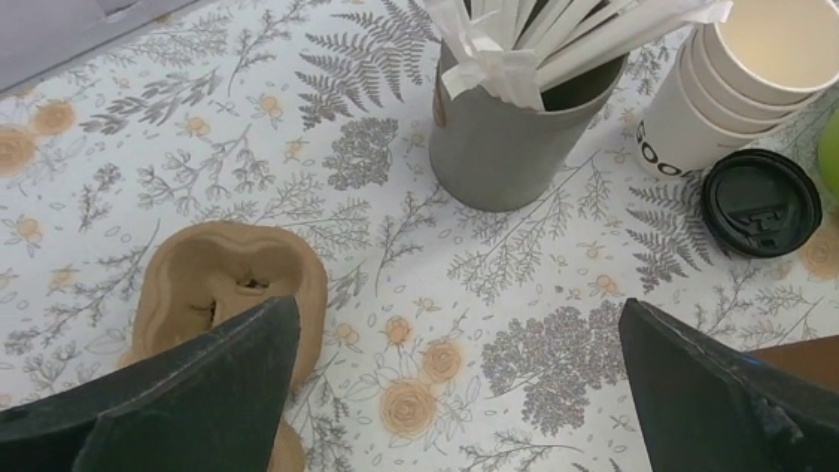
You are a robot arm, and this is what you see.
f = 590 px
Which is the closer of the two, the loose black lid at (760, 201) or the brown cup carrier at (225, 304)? The brown cup carrier
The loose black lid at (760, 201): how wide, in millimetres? About 96mm
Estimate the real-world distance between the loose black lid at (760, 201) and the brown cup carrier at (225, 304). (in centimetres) About 41.8cm
